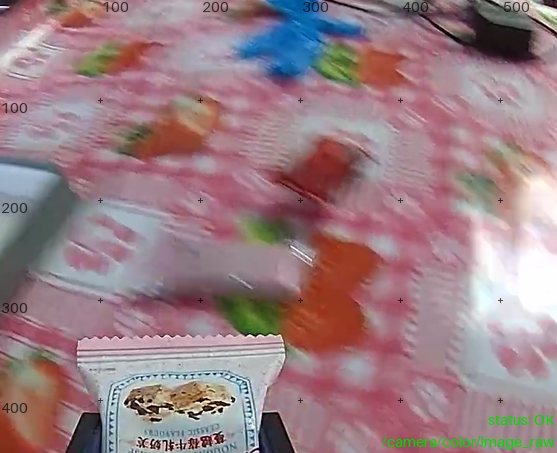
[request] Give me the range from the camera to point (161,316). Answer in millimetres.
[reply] 240 mm
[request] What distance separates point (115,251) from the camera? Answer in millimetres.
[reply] 273 mm
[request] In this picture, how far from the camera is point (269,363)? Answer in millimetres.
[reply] 121 mm
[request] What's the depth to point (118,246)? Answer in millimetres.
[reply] 275 mm
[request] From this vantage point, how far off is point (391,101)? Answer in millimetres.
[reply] 361 mm
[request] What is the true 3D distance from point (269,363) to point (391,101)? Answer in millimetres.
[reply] 292 mm
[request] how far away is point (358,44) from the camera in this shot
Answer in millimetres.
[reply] 429 mm
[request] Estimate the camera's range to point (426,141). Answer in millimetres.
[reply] 326 mm
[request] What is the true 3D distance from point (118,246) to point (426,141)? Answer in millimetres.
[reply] 223 mm
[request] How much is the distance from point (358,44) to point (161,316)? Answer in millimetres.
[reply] 325 mm
